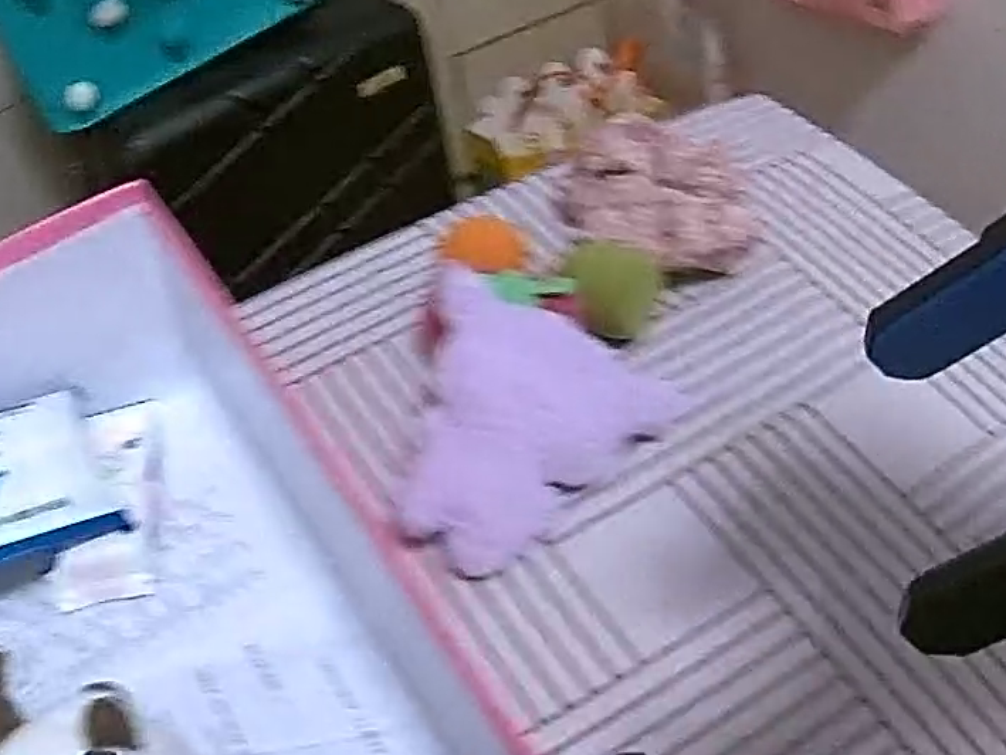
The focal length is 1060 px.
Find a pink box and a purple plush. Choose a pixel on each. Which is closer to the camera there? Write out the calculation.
Pink box: at (388, 559), depth ≈ 26.8 cm
Purple plush: at (515, 446), depth ≈ 37.5 cm
Compare the depths: 26.8 < 37.5
Closer: pink box
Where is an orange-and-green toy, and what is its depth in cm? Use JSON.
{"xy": [485, 244], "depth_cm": 44.8}
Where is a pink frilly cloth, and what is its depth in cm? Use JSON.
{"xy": [657, 197], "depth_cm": 44.8}
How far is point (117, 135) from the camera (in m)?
0.904
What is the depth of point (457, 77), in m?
1.281
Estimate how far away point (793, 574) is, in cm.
35.9
